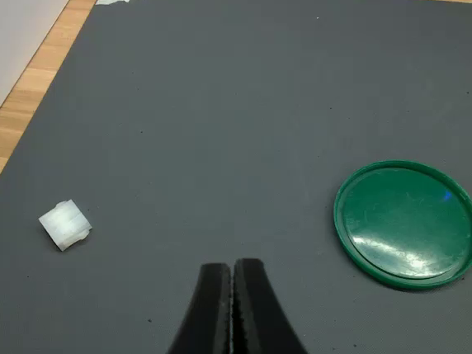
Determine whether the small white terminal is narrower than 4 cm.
Yes.
